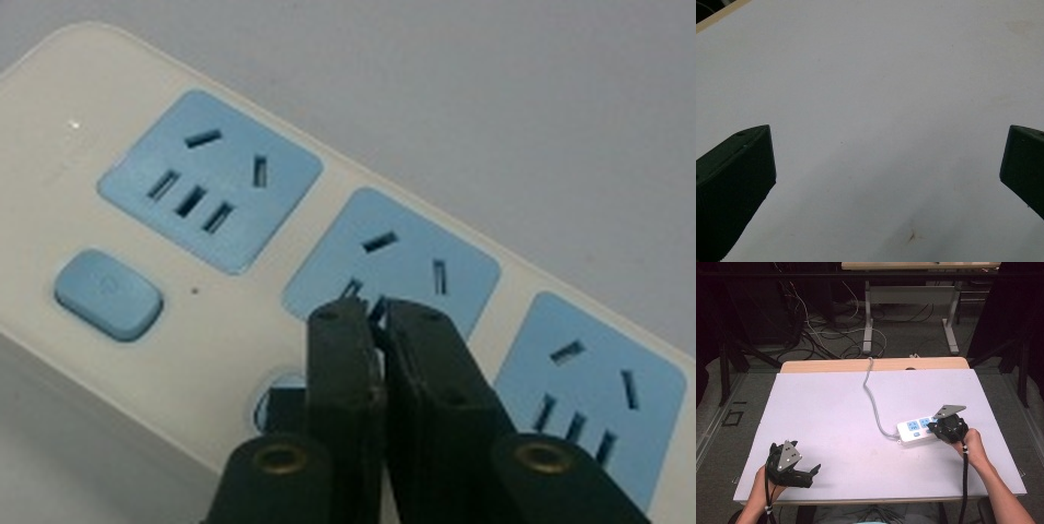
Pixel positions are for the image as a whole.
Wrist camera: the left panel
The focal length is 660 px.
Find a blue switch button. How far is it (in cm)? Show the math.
Pixel: (107, 289)
Edges: (67, 267), (150, 322)
Size in pixels = √((150 − 67)² + (322 − 267)²) = 100 px
True size ≈ 1.8 cm
Distance from the camera = focal length × true size / size in pixels = 660 × 1.8 / 100 = 11.9 cm
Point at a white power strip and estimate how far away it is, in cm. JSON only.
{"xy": [53, 182], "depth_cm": 12.5}
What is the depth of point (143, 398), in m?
0.11
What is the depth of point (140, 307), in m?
0.12
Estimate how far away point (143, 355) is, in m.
0.11
